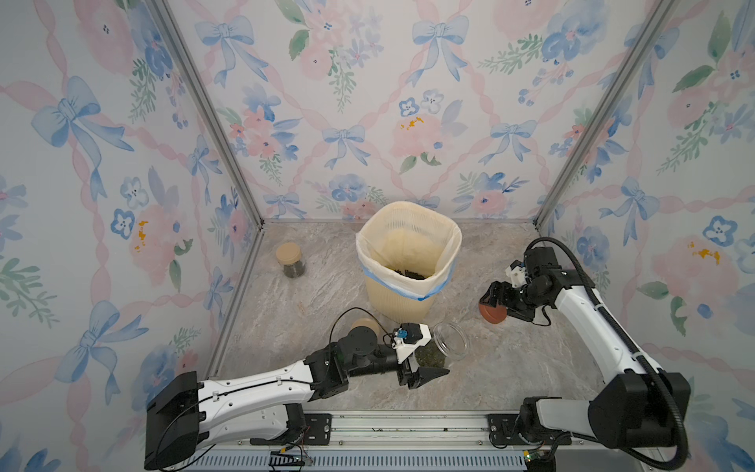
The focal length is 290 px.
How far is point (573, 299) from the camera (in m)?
0.538
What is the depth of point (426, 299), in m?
0.736
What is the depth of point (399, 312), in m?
0.968
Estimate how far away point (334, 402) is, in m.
0.802
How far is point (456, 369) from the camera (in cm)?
85.8
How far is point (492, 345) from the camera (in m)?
0.904
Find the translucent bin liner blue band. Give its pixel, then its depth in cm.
(409, 253), 99.7 cm
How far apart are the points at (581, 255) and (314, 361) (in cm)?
96.0
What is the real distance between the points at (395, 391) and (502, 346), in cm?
35.7
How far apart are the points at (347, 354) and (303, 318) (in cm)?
48.4
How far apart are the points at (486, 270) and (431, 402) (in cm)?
50.9
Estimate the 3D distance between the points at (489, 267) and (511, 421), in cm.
50.8
